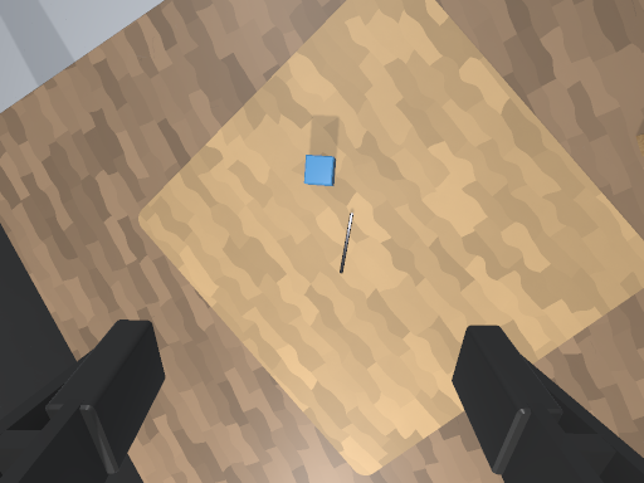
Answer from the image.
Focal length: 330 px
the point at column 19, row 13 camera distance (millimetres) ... 971
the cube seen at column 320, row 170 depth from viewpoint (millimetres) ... 266
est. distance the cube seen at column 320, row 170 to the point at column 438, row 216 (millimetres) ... 108
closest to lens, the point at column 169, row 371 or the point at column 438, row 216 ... point at column 438, row 216
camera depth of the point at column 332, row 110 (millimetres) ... 281
